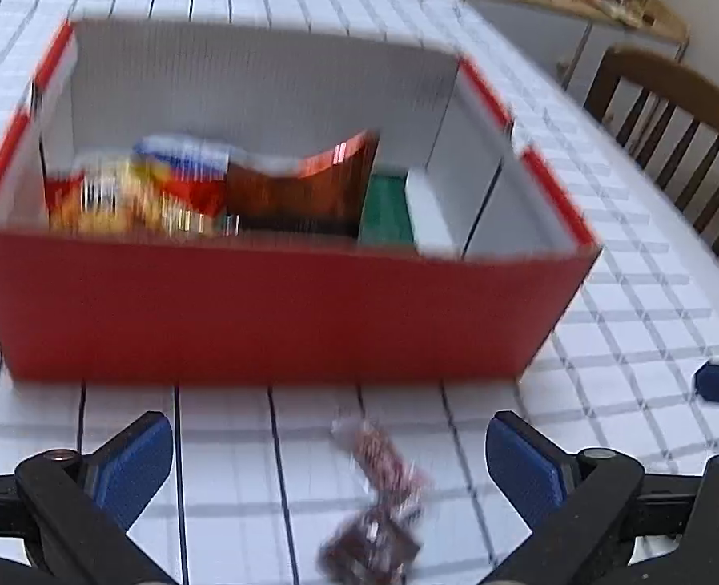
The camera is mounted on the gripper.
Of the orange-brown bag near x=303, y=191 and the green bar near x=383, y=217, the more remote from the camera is the green bar.
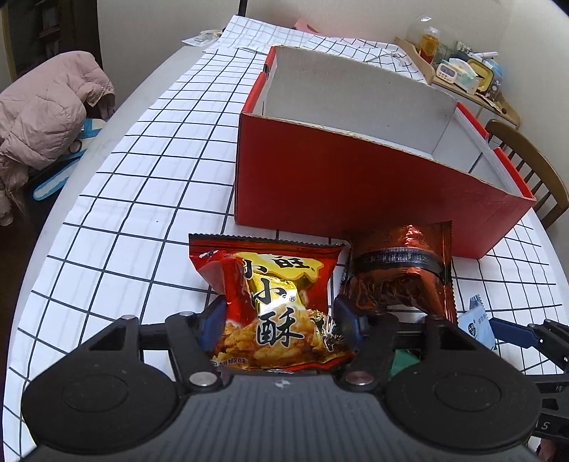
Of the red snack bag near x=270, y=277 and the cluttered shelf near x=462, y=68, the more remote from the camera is the cluttered shelf.
